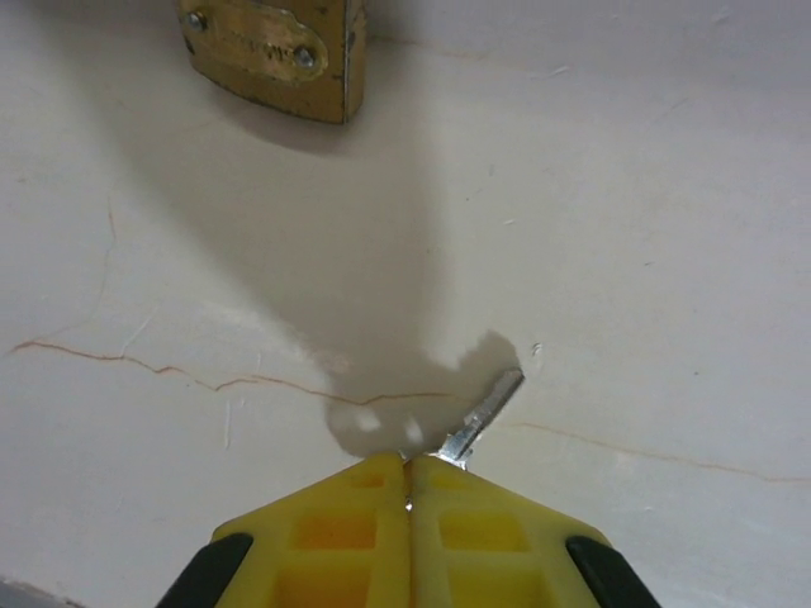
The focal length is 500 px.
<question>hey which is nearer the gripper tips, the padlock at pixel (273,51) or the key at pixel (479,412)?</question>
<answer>The key.</answer>
